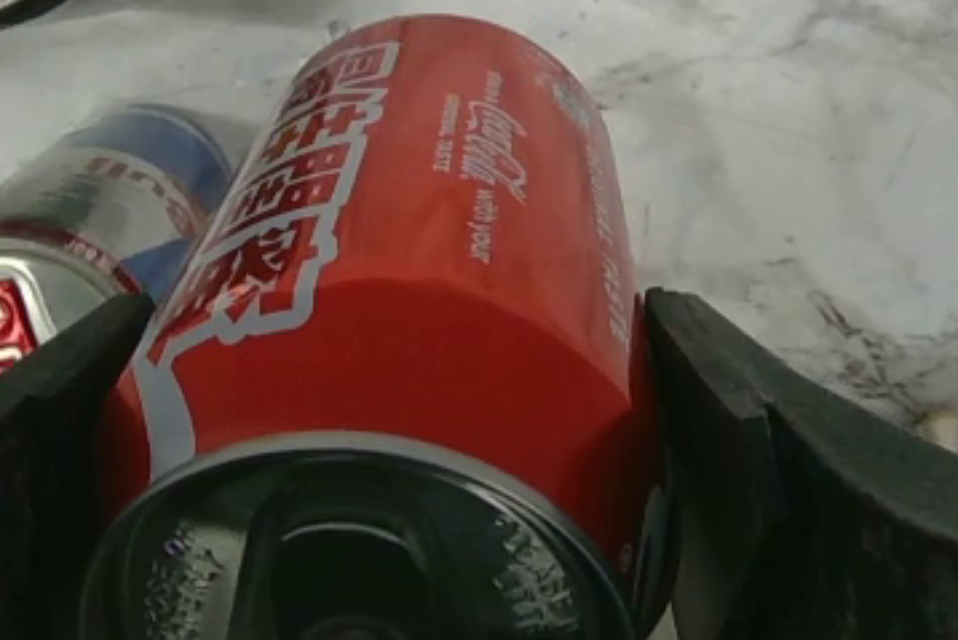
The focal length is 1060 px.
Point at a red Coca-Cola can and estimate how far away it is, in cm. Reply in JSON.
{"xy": [373, 590], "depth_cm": 10.0}
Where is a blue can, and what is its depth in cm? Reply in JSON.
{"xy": [100, 220], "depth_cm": 18.7}
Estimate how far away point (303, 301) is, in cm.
10.5
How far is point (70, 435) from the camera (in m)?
0.105
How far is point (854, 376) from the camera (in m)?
0.339
